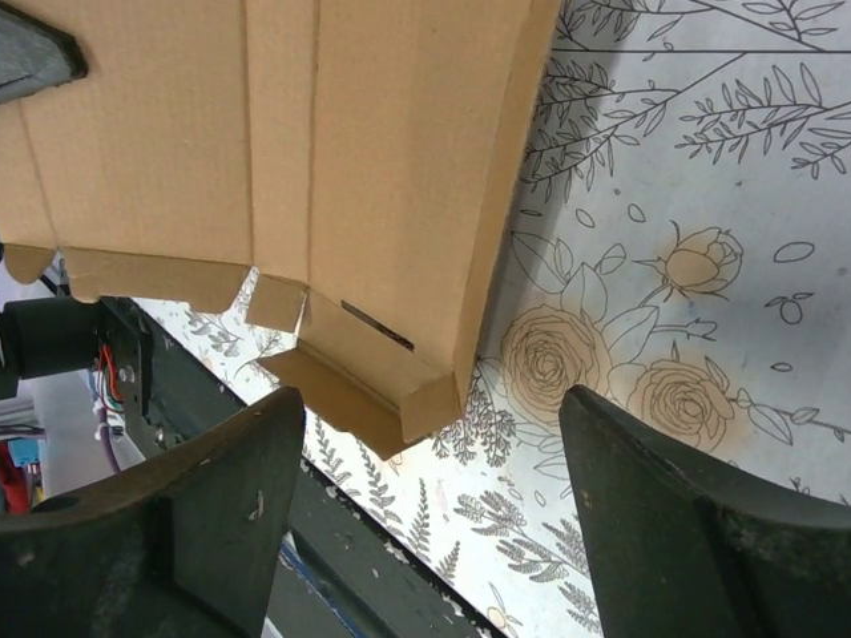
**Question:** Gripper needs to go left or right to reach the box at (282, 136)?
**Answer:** Left.

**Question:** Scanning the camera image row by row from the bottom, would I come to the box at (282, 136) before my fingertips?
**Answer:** No.

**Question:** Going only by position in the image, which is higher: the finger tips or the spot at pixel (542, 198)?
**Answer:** The spot at pixel (542, 198).

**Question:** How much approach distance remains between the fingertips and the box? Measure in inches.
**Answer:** 4.0 inches.

